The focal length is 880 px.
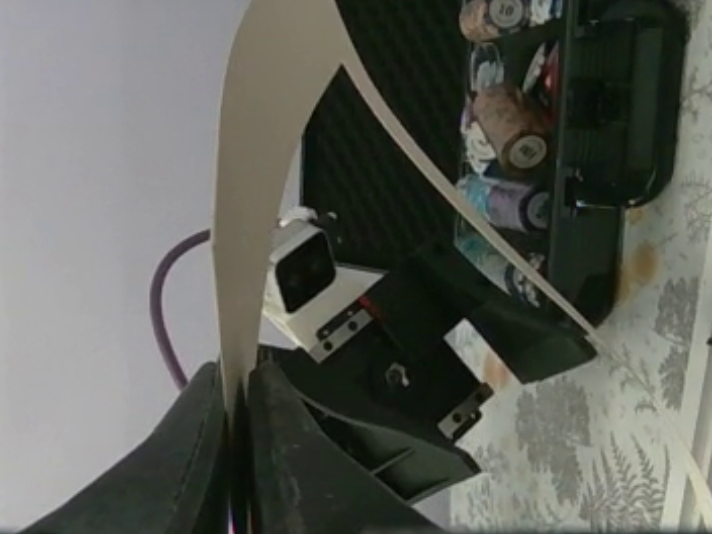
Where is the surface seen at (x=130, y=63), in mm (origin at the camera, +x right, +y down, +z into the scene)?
(-265, -238, 996)

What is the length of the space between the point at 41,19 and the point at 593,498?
768mm

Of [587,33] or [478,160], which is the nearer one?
[587,33]

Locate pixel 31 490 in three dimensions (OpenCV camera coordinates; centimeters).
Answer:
(-38.7, 26.6, 100.1)

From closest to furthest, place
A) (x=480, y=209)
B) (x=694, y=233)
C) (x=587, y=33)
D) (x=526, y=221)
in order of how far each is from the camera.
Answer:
(x=694, y=233)
(x=587, y=33)
(x=526, y=221)
(x=480, y=209)

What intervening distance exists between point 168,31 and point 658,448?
702 millimetres

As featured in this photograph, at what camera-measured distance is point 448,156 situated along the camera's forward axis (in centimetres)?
85.1

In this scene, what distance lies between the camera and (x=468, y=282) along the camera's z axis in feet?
1.671

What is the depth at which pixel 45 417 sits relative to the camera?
0.999 m

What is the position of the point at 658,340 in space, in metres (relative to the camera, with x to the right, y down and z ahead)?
(0.192, 0.048, 0.594)

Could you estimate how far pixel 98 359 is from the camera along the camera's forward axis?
3.303ft

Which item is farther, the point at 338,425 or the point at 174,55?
the point at 174,55

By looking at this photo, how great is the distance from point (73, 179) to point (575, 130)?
607 mm

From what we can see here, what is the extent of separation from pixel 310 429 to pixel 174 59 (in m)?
0.961

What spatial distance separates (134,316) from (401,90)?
408 millimetres

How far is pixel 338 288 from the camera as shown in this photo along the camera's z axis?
531mm

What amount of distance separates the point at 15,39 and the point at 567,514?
30.20 inches

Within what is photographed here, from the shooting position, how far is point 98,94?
0.991m

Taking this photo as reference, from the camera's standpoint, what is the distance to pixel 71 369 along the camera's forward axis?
100.2cm

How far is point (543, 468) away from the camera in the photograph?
0.776 metres

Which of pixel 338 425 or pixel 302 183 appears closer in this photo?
pixel 338 425

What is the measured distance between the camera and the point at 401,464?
0.443 meters

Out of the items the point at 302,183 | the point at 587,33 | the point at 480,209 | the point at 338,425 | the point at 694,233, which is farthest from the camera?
the point at 302,183
